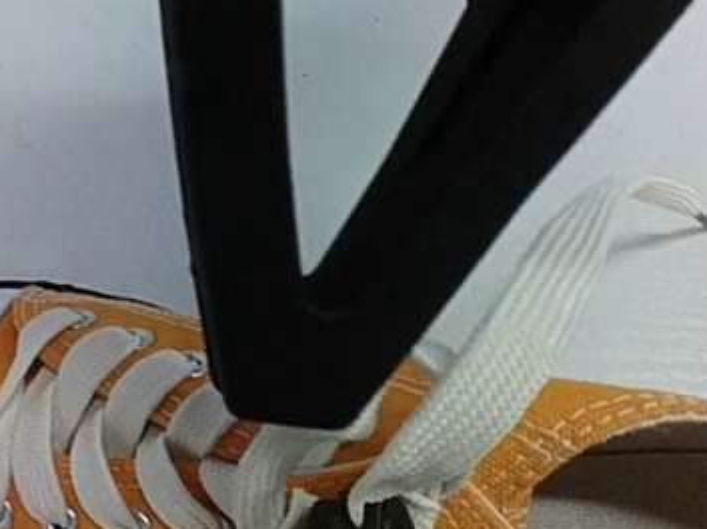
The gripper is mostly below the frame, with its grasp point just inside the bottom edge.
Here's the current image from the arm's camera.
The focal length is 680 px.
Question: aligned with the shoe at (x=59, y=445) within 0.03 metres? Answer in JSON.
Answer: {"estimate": false}

